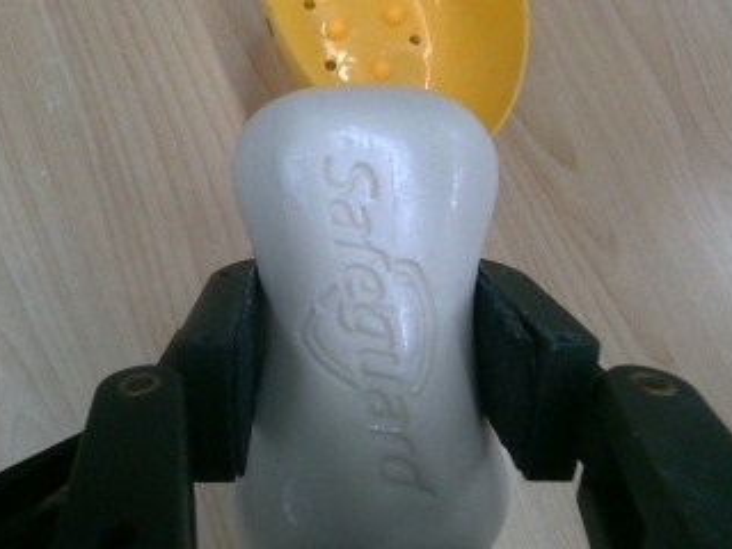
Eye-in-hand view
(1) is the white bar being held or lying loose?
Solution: held in the gripper
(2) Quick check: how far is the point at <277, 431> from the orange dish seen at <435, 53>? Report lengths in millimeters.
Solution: 141 mm
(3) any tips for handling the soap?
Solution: grip it firmly but gently at the narrow waist, since soap can slip or dent.
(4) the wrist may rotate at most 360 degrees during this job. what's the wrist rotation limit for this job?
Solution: the wrist can rotate up to 360 degrees.
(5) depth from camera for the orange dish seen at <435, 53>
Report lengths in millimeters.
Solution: 173 mm
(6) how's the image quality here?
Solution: a bit soft and low-res, with some glare
